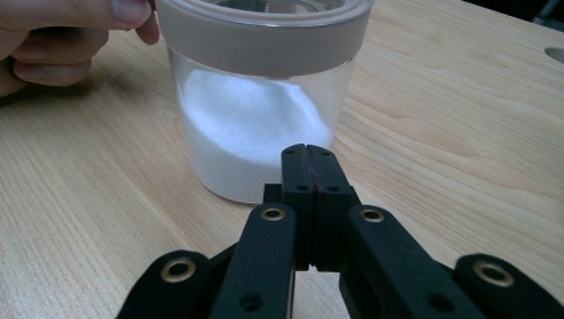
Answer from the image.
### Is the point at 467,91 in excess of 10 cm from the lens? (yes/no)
yes

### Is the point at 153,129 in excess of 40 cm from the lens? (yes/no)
no

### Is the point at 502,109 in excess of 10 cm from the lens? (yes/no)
yes

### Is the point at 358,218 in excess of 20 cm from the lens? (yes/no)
no

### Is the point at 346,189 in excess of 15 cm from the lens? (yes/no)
no

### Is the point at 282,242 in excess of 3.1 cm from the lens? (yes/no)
yes

